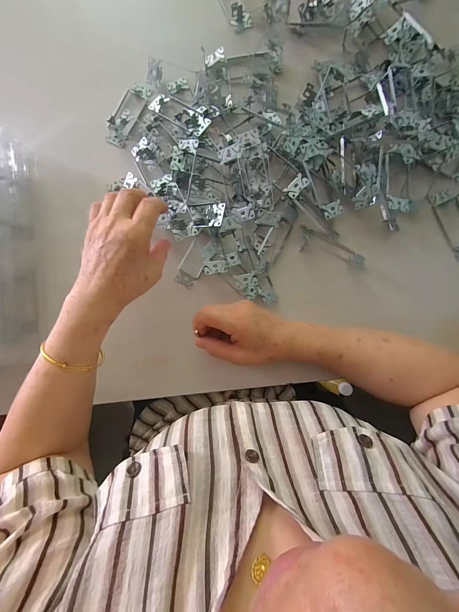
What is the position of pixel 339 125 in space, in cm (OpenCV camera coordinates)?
(16.3, -26.7, 38.7)

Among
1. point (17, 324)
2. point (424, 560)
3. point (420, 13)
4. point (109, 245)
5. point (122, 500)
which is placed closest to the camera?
point (424, 560)

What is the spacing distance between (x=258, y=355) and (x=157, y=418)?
209 mm

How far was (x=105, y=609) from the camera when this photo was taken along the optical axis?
16.2 cm

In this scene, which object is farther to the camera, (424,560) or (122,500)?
(122,500)

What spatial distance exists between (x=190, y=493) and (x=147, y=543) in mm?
41

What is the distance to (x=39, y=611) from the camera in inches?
6.58

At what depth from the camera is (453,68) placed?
15.19 inches

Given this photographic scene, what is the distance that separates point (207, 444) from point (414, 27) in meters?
0.61

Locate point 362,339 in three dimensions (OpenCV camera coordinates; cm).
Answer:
(17.5, 4.5, 34.4)

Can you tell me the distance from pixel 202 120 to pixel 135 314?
12.47 inches

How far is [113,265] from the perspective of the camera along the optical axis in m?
0.28

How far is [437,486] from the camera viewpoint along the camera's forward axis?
0.732 ft

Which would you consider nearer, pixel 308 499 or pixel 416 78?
pixel 308 499

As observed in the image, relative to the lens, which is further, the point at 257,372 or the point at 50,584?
the point at 257,372

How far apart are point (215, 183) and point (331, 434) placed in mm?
359

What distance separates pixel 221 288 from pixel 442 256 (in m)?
0.34

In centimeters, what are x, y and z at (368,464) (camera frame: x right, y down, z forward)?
(12.1, 13.8, 22.8)

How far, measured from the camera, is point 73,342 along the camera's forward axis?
0.28m

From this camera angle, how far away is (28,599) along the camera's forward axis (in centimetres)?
17.4

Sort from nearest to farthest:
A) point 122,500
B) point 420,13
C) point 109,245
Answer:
1. point 122,500
2. point 109,245
3. point 420,13

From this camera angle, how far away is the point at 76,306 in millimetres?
280

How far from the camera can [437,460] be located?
262mm
